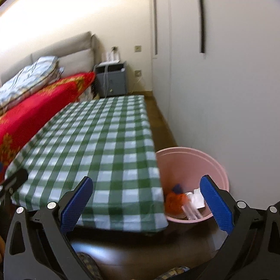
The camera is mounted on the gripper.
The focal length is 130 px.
### distance from the pink bin at (215, 166) to the spot at (76, 168), in mm?
398 millimetres.

### Estimate the camera's range to the orange wad at (175, 200). (in mm)
390 millimetres.

### So how far away from us is the spot at (76, 168) in this picture, in mm?
318 millimetres.

### How far does the green checked cloth at (103, 146) sit from the orange wad at (175, 200), in mm?
287 millimetres.

### Depth of the green checked cloth at (103, 146) from the viewer, in mm?
386 millimetres.

